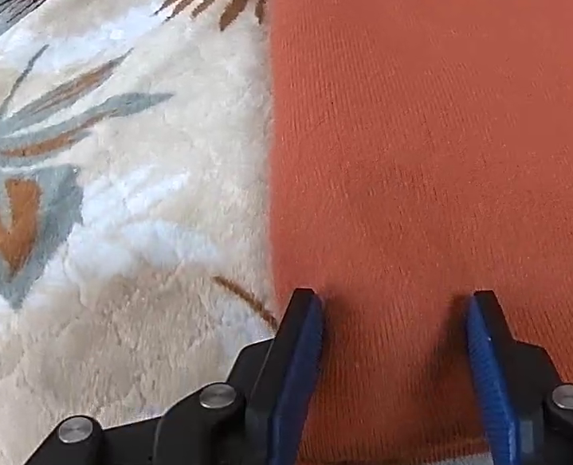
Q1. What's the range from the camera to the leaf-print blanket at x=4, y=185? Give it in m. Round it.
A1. 0.19 meters

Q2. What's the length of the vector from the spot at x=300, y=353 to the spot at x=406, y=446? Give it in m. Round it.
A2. 0.04 meters

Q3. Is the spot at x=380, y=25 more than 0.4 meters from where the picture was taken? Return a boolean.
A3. False

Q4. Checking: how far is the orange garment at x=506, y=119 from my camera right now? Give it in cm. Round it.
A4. 14 centimeters

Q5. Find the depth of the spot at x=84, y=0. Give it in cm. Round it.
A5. 26 centimeters

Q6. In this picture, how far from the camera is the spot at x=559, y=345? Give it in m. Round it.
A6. 0.11 meters

